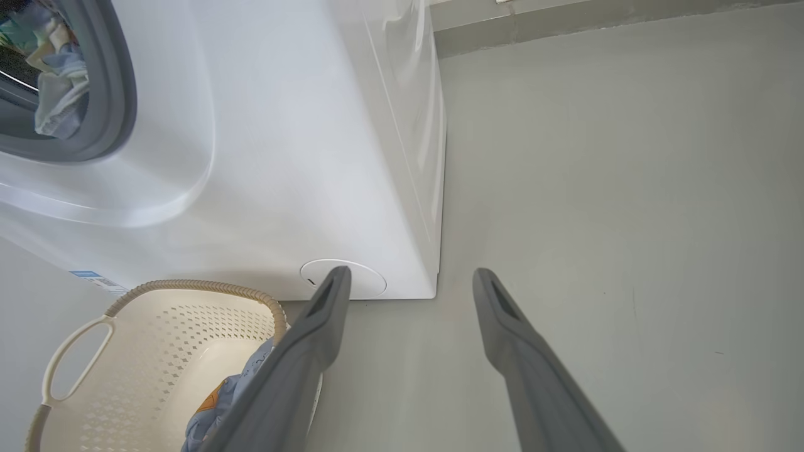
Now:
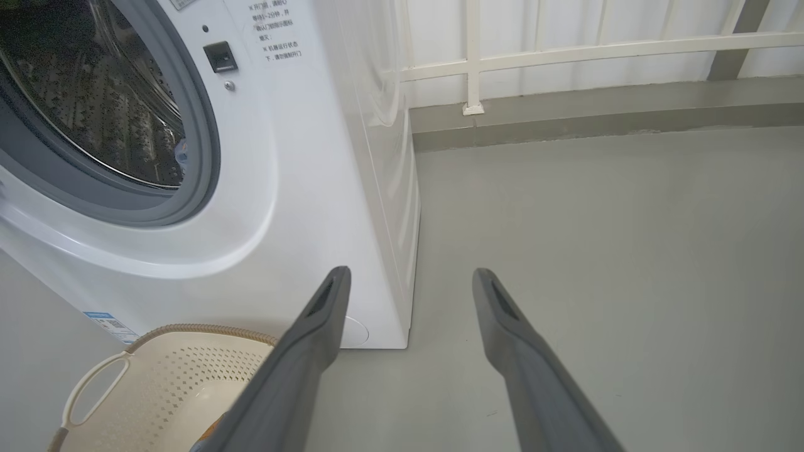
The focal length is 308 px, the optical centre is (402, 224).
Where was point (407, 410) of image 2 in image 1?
[440, 372]
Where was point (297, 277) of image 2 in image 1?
[279, 218]
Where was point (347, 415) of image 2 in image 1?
[367, 376]
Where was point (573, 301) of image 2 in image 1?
[655, 231]
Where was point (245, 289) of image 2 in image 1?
[221, 236]
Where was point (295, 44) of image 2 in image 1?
out of view
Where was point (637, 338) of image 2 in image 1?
[746, 279]
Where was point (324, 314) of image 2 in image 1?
on the gripper
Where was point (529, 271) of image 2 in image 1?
[592, 195]
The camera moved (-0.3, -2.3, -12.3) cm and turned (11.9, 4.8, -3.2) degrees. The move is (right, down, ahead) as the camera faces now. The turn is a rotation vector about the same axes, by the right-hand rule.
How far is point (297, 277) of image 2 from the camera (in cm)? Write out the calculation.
Match in image 1: (279, 218)
Lens distortion: small
Corrected for the turn = (279, 218) rotated by (-11.9, -4.8, 3.2) degrees = (244, 276)
Disparity in x = 244 − 297 = -53 px
Pixels from centre = 244 − 402 = -158 px
Depth = (focal length × move right − pixels from centre × move ahead) / disparity = (308 × (-0.3) − (-158) × (-12.3)) / (-53) = (-92.4 − 1943.4) / (-53) = -2035.8 / (-53) = 38.4 cm
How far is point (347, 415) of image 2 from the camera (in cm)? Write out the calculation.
Match in image 1: (367, 376)
Lens distortion: small
Corrected for the turn = (367, 376) rotated by (-11.9, -4.8, 3.2) degrees = (322, 466)
Disparity in y = 466 − 415 = 51 px
Pixels from centre = 466 − 224 = 242 px
Depth = (focal length × move down − pixels from centre × move ahead) / disparity = (308 × (-2.3) − 242 × (-12.3)) / 51 = (-708.4 − (-2976.6)) / 51 = 2268.2 / 51 = 44.5 cm
